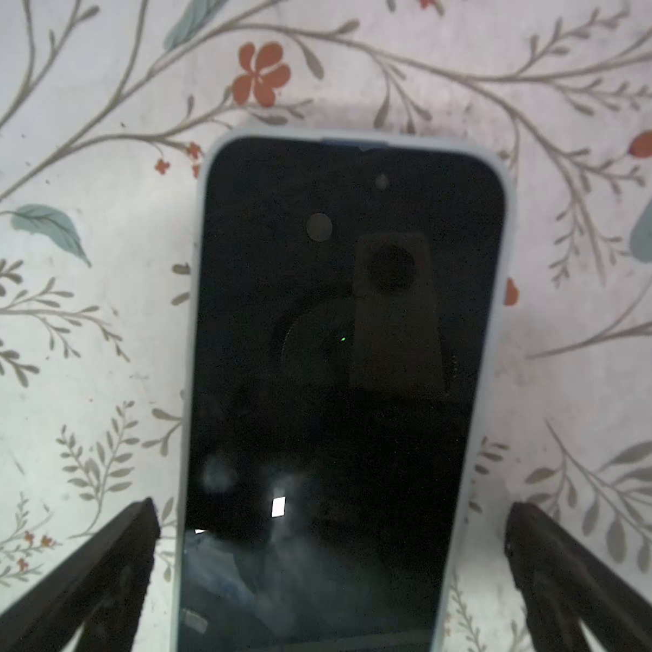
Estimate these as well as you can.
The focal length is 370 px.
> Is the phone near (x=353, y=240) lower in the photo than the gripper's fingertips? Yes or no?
No.
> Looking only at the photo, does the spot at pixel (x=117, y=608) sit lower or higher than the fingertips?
In the photo, the spot at pixel (x=117, y=608) appears lower than the fingertips.
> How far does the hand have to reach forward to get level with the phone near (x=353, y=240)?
2.2cm or so.
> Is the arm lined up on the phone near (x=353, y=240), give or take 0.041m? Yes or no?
no
